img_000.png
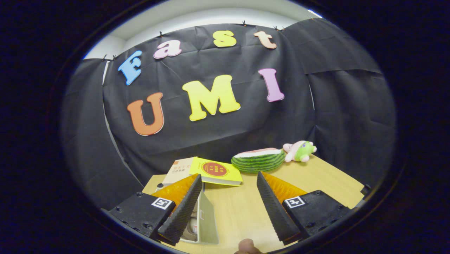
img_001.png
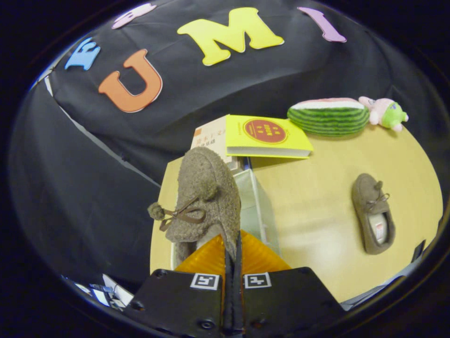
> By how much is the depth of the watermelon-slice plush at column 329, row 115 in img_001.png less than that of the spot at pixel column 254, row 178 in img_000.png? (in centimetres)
19.9 cm
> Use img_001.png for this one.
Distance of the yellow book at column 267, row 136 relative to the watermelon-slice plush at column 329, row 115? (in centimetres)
21.5 cm
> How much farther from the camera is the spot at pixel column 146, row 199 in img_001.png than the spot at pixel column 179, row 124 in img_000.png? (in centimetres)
15.9 cm
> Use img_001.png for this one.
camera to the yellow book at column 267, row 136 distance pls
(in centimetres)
41.4 cm
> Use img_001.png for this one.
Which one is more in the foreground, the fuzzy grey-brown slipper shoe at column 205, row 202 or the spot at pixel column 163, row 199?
the fuzzy grey-brown slipper shoe at column 205, row 202
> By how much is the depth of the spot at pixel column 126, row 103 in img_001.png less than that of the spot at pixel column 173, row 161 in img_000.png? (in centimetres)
18.7 cm
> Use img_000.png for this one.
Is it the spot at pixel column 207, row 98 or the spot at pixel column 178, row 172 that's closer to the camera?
the spot at pixel column 178, row 172
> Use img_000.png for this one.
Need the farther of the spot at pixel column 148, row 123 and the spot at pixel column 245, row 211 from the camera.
the spot at pixel column 148, row 123
